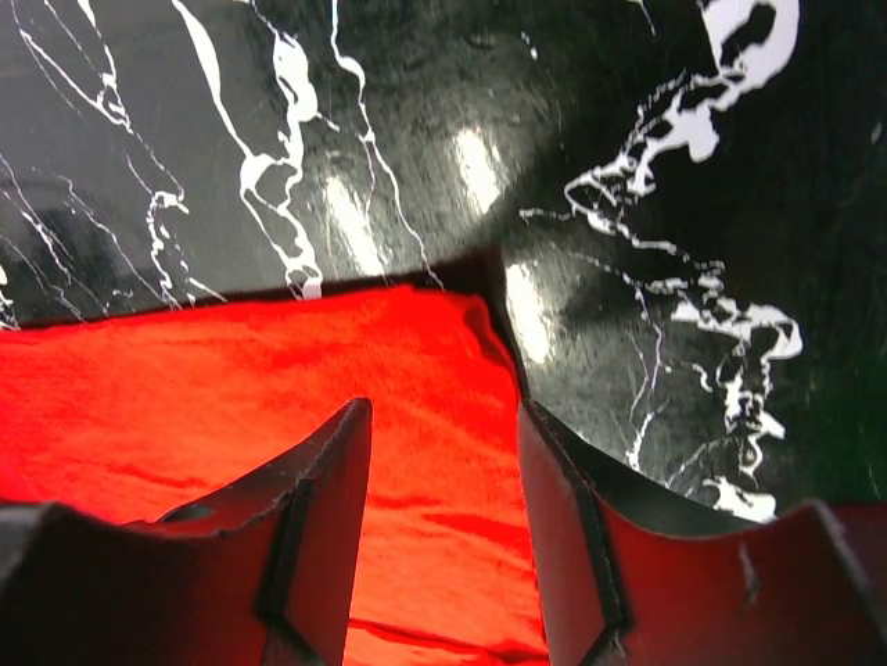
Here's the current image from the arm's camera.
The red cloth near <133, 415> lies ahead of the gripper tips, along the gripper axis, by 75 millimetres.
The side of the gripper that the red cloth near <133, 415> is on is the left.
